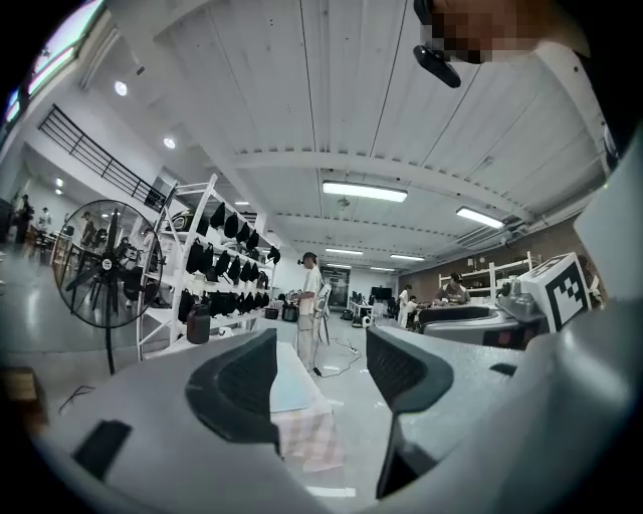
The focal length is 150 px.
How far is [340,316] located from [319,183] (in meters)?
4.770

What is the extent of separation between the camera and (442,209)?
2560 mm

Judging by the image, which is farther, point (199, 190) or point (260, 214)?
point (260, 214)

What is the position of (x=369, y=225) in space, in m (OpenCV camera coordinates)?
(1.156, -0.719, 3.727)

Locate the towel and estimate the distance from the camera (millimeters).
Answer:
[290, 387], 485 millimeters

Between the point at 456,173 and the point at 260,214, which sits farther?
the point at 260,214

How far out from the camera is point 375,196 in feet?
6.696

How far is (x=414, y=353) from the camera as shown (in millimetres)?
49

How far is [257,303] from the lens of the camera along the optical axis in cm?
218.6

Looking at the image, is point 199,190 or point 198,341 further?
point 199,190

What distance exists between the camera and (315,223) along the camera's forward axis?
3973 millimetres

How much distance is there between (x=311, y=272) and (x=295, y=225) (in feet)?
8.234

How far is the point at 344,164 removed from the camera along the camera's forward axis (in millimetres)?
1809

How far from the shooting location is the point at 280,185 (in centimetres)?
265.7

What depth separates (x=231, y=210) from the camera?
57.28 inches

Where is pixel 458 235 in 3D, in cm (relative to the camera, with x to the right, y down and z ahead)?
(375.7, -50.7, 339.0)

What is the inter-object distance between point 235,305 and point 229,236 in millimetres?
785

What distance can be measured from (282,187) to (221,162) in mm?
1197
